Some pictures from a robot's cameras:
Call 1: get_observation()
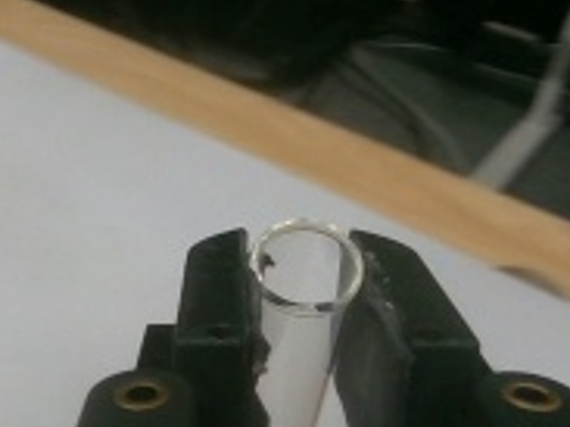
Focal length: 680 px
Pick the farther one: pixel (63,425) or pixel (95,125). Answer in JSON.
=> {"result": "pixel (95,125)"}
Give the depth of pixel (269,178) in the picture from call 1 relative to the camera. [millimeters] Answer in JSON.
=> {"result_mm": 419}
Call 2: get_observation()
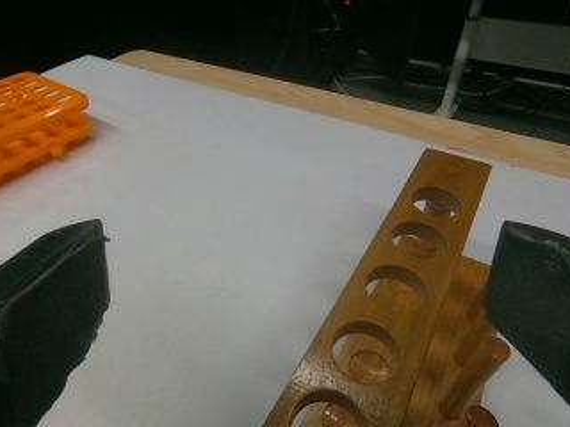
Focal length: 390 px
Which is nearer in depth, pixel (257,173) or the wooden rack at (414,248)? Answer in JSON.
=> {"result": "wooden rack at (414,248)"}
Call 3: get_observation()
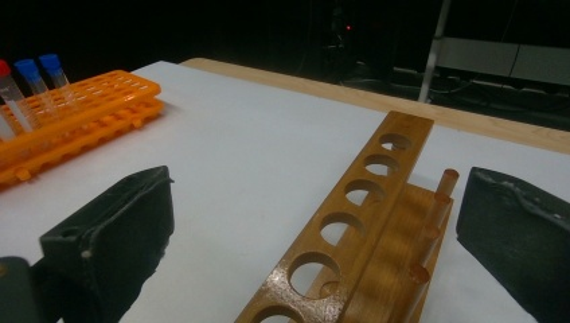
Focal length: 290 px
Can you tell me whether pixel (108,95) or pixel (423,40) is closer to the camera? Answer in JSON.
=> {"result": "pixel (108,95)"}
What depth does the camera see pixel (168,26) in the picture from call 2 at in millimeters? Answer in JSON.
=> {"result_mm": 1552}
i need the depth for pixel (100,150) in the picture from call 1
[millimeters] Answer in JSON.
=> {"result_mm": 423}
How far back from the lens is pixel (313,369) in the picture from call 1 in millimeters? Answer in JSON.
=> {"result_mm": 90}
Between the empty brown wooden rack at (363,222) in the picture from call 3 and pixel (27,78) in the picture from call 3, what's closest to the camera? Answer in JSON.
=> {"result": "empty brown wooden rack at (363,222) in the picture from call 3"}
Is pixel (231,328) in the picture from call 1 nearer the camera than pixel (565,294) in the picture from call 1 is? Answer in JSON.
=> {"result": true}
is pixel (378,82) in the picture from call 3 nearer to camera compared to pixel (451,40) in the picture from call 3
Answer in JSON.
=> {"result": false}
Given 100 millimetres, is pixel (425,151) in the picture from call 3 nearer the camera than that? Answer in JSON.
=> {"result": false}
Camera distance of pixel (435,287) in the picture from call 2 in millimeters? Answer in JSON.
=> {"result_mm": 152}
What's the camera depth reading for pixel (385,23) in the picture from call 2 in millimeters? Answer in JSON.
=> {"result_mm": 1727}
